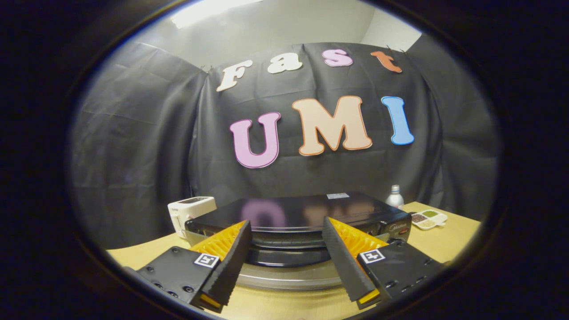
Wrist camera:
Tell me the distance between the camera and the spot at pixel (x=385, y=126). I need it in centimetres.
Around 57.5 centimeters

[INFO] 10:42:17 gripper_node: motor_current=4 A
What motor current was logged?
4 A

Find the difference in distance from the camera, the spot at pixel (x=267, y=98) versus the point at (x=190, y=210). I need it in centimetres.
Around 33.3 centimeters

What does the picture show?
A two-fingered gripper faces a glossy black appliance on a wooden table, with colorful letters on a black cloth behind it.

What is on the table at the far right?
A pale tray with green in it

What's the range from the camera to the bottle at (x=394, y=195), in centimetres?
Around 34.6 centimeters

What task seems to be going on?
Reaching toward a black appliance

